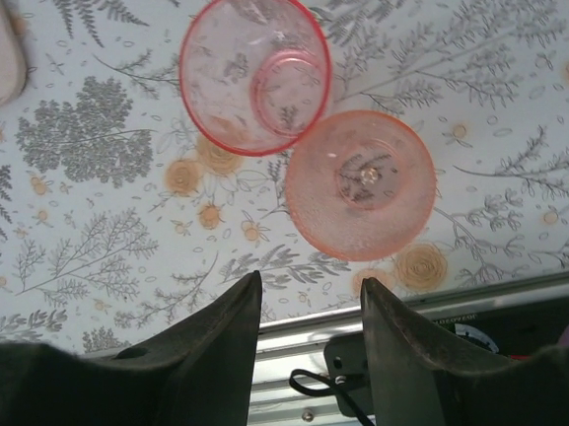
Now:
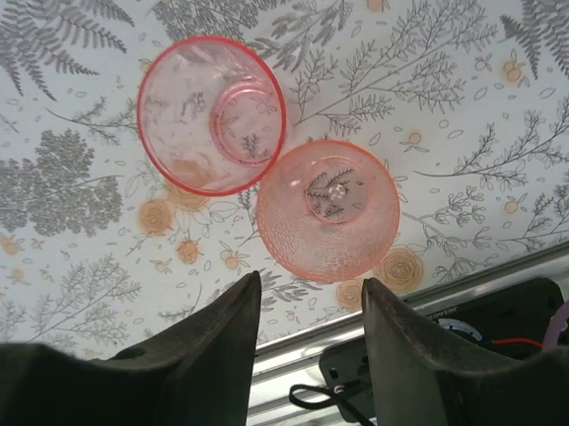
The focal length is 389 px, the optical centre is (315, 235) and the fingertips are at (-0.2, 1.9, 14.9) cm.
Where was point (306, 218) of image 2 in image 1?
[333, 198]
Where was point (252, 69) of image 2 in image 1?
[301, 36]
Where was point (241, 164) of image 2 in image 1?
[275, 133]
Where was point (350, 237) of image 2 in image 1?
[377, 223]
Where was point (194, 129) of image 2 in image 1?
[235, 91]
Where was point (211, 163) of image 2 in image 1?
[246, 126]
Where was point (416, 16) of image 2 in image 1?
[480, 2]
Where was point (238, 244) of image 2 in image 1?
[260, 215]
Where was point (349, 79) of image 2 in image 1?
[399, 60]
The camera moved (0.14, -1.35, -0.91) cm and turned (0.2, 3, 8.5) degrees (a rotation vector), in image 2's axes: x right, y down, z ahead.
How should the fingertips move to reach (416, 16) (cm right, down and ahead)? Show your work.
In image 1: (480, 2)
Lens distortion: small
Without the rotation = (480, 2) rotated by (-0.2, -3, -8.5) degrees = (421, -12)
Disparity in y = -12 - 16 = -28 px
Pixels from centre = -12 - 235 = -247 px
Depth = (focal length * move down - pixels from centre * move ahead) / disparity = (389 * (-1.35) - (-247) * (-0.91)) / (-28) = (-525.15 - 224.77) / (-28) = -749.92 / (-28) = 26.8 cm
Right of the camera = (x - centre x) * depth / focal length = (416 - 315) * 26.8 / 389 = 7.0 cm
Down from the camera = (y - centre y) * depth / focal length = (16 - 235) * 26.8 / 389 = -15.1 cm
From the fingertips = (right, down, depth) - fingertips = (7.0, -15.1, 26.8) - (-0.2, 1.9, 14.9) = (7.2, -17.0, 11.9) cm
Between the fingers? no
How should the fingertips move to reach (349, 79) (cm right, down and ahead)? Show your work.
In image 1: (399, 60)
Lens distortion: small
Without the rotation = (399, 60) rotated by (-0.2, -3, -8.5) degrees = (352, 54)
Disparity in y = 54 - 79 = -25 px
Pixels from centre = 54 - 235 = -181 px
Depth = (focal length * move down - pixels from centre * move ahead) / disparity = (389 * (-1.35) - (-181) * (-0.91)) / (-25) = (-525.15 - 164.71) / (-25) = -689.86 / (-25) = 27.6 cm
Right of the camera = (x - centre x) * depth / focal length = (349 - 315) * 27.6 / 389 = 2.4 cm
Down from the camera = (y - centre y) * depth / focal length = (79 - 235) * 27.6 / 389 = -11.1 cm
From the fingertips = (right, down, depth) - fingertips = (2.4, -11.1, 27.6) - (-0.2, 1.9, 14.9) = (2.6, -13.0, 12.7) cm
Between the fingers? no
